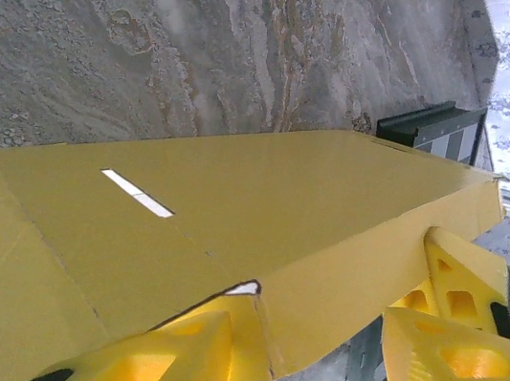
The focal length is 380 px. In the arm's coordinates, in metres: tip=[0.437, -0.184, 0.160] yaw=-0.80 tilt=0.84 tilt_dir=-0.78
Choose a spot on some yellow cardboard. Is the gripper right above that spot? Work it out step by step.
Yellow cardboard: at (321, 216)
Going straight down, the gripper lands at: (286, 316)
Error right in the image ≈ 0.040 m
Error up in the image ≈ 0.005 m
Image right, in the arm's axes = (cos(yaw), sin(yaw)) = (cos(-0.80), sin(-0.80)) = (0.697, -0.717)
Image up, in the arm's axes = (-sin(yaw), cos(yaw)) = (0.717, 0.697)
Move = error right × image right + error up × image up = 0.040 × (0.697, -0.717) + 0.005 × (0.717, 0.697) = (0.031, -0.025) m
Goal = tip + move = (0.437, -0.184) + (0.031, -0.025) = (0.468, -0.209) m
Length of the move = √(0.031² + (-0.025)²) = 0.040 m
Lined up (within 0.02 m)? 0.040 ≥ 0.02, so no
